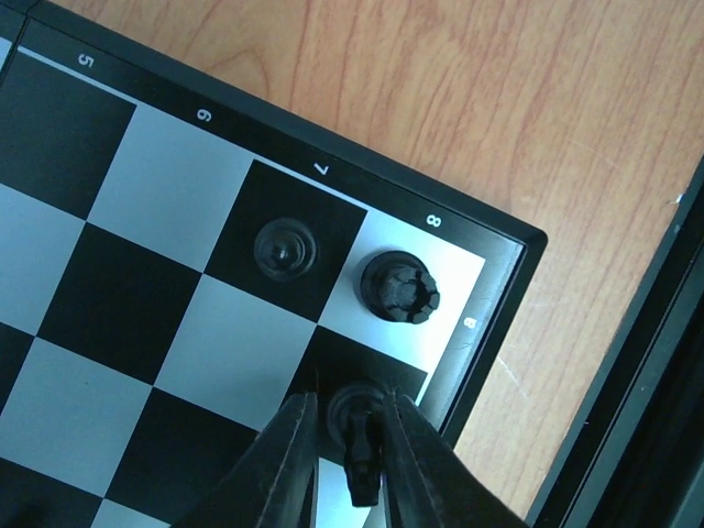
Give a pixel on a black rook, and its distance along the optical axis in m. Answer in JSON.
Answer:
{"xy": [398, 288], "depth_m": 0.087}

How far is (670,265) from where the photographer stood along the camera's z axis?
0.496 ft

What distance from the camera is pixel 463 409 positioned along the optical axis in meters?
0.113

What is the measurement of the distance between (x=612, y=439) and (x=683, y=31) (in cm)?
13.3

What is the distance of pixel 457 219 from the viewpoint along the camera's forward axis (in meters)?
0.110

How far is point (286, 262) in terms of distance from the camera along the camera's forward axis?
10.0 cm

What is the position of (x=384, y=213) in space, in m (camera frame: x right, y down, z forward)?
(0.009, -0.013, 0.109)

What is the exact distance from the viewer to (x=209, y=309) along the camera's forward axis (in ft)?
0.355

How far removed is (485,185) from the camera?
0.126 metres

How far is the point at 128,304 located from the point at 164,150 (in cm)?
4.0

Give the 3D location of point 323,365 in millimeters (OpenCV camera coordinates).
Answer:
(-6, 25, 110)

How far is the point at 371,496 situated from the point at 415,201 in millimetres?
68

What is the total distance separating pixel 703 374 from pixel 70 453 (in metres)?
0.193

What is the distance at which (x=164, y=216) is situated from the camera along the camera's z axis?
107 millimetres

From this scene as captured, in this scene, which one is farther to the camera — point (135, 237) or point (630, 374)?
point (630, 374)

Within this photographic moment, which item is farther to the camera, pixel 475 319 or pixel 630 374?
pixel 630 374

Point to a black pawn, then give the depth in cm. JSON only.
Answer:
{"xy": [284, 248], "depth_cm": 10.0}

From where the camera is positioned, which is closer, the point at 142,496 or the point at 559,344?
the point at 142,496

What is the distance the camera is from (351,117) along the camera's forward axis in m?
0.124
